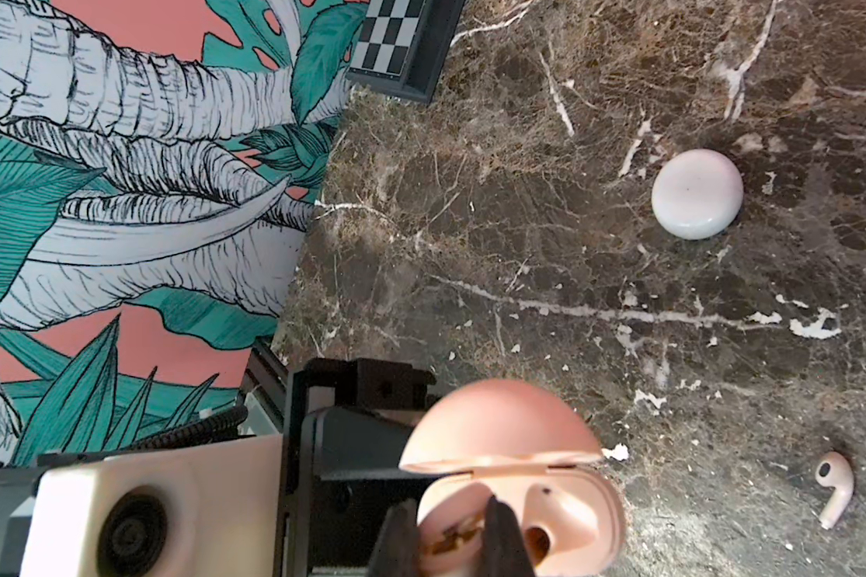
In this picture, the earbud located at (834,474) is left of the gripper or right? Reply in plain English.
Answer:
To bring the tool in line with the earbud located at (834,474), nudge it right.
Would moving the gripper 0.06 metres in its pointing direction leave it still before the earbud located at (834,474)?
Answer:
yes
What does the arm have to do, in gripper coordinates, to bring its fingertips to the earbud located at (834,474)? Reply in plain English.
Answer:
In the end effector's own frame, reaching the earbud located at (834,474) takes a move of 0.182 metres to the right, 0.112 metres down and 0.104 metres forward.
